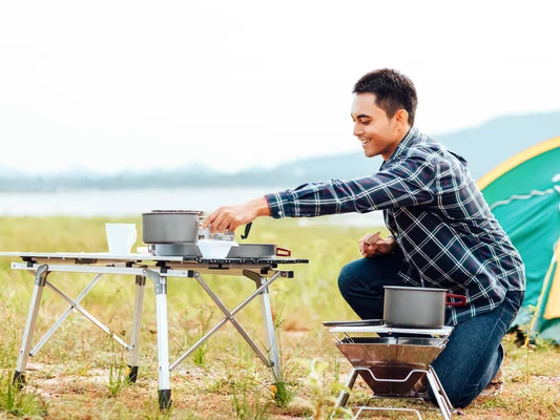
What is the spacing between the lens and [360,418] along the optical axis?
12.5ft

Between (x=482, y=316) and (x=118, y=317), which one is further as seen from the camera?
(x=118, y=317)

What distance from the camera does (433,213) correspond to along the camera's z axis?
13.3ft

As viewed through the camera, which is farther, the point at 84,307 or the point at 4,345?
the point at 84,307

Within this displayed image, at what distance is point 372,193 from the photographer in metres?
3.70

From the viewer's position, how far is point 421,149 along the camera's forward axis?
12.8 feet

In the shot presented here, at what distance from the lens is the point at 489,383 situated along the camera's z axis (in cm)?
448

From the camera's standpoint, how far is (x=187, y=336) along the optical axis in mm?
5795

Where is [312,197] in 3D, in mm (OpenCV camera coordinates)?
(131, -49, 3662)

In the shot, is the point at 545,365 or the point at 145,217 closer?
the point at 145,217

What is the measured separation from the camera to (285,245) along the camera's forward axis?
13297 mm

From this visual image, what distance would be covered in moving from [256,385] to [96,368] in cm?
108

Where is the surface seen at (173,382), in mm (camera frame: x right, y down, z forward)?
(-547, 891, 4697)

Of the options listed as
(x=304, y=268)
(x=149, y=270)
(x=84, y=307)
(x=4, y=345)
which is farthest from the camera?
(x=304, y=268)

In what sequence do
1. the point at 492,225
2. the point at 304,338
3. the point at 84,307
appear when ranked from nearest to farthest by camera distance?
the point at 492,225, the point at 304,338, the point at 84,307

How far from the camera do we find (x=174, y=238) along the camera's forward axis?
3.53 metres

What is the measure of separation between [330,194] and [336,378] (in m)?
0.77

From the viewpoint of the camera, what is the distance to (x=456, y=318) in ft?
13.6

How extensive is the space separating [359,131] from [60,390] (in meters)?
1.87

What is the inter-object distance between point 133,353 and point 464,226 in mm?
1770

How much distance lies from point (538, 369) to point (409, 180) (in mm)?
2134

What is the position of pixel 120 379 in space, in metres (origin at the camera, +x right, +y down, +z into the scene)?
(-0.73, 0.78, 4.17)

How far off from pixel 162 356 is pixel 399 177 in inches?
47.5
